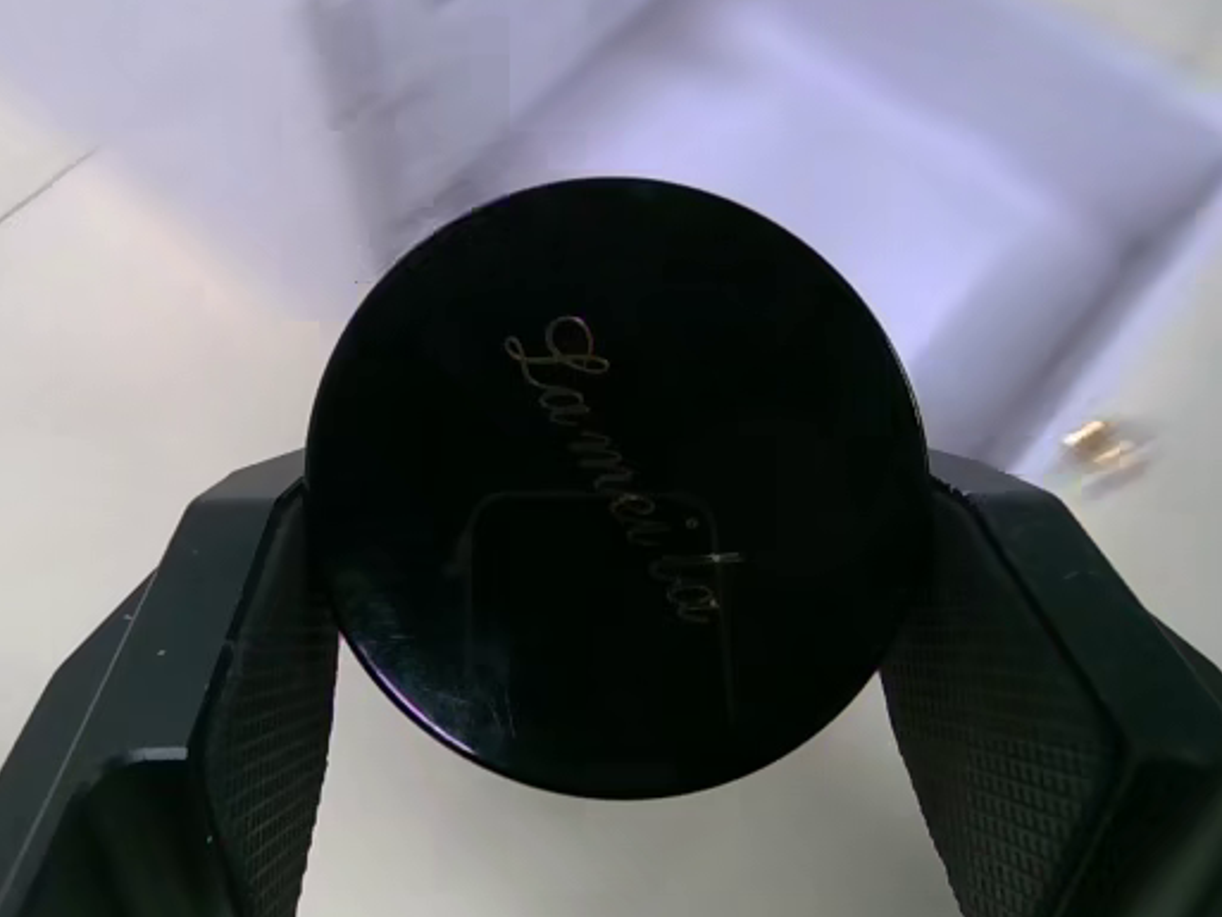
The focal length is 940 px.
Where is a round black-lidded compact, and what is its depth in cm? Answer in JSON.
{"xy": [618, 475], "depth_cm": 7.7}
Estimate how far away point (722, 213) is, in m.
0.07
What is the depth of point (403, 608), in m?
0.08
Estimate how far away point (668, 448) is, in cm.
7.7
